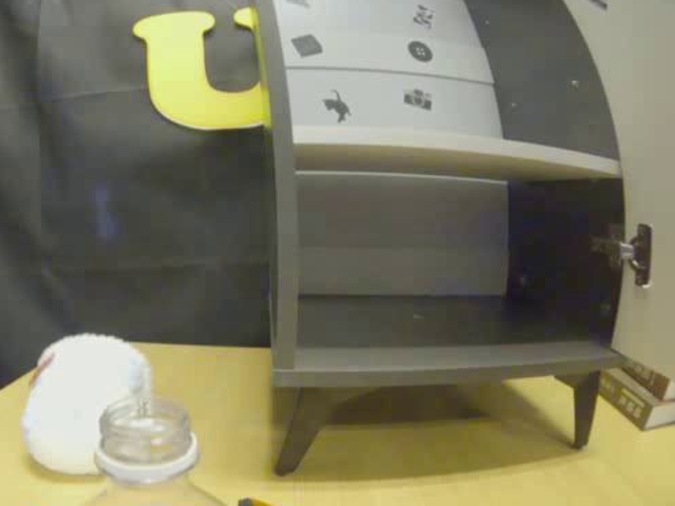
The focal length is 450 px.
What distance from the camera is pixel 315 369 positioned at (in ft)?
1.08

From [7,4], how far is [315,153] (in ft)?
3.08

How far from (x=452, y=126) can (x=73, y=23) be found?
794mm

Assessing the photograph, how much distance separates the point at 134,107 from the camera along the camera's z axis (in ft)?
2.46

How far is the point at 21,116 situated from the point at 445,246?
847 millimetres

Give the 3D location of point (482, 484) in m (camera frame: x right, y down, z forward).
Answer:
(0.170, 0.237, 0.363)

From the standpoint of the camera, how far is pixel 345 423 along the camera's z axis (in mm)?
486

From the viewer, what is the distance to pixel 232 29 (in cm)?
77.9

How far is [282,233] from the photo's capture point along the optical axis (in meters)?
0.32

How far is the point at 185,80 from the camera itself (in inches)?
30.13

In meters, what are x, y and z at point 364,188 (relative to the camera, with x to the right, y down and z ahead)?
(0.040, -0.095, 0.579)

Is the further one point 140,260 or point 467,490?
point 140,260

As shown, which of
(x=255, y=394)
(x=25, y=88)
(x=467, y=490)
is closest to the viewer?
(x=467, y=490)

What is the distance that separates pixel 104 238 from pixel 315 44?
572 millimetres

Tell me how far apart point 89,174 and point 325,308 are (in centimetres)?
57.2

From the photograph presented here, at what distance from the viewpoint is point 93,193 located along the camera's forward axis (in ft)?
2.46

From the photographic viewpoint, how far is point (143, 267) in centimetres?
79.3

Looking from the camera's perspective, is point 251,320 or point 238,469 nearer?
point 238,469

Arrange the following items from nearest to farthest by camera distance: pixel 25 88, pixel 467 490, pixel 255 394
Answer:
pixel 467 490 < pixel 255 394 < pixel 25 88

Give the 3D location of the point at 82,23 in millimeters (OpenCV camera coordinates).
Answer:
(-475, -594, 719)

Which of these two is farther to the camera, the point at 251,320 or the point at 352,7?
the point at 251,320

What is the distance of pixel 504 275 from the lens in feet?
2.14

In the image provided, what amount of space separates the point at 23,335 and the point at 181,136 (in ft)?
1.98
